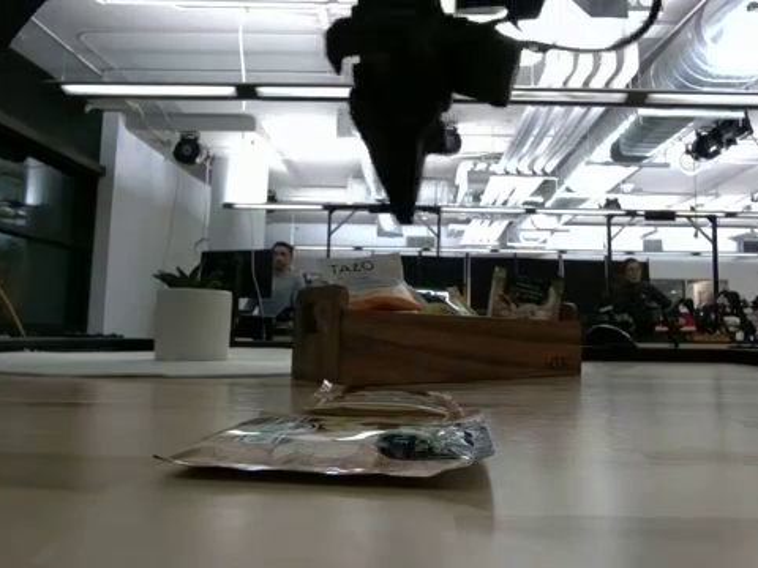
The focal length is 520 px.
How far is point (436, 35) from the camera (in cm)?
33.3
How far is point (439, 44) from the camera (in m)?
0.334
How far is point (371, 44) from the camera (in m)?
0.271
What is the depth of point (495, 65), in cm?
33.1
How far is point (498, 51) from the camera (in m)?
0.332
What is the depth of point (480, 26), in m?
0.335
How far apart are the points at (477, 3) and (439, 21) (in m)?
0.049
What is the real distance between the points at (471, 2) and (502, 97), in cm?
7.1
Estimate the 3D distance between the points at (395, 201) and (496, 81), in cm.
10.5
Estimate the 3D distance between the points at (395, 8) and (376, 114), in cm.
7.6
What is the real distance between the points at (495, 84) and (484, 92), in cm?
1.8
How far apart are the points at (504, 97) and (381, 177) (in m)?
0.105
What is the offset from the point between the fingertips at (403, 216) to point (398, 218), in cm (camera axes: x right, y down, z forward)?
-0.3, 0.1, -0.3
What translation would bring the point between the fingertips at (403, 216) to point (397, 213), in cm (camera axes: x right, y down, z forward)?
-0.4, -0.2, -0.4
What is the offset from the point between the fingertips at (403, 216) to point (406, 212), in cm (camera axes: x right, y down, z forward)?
0.2, -0.3, -0.5
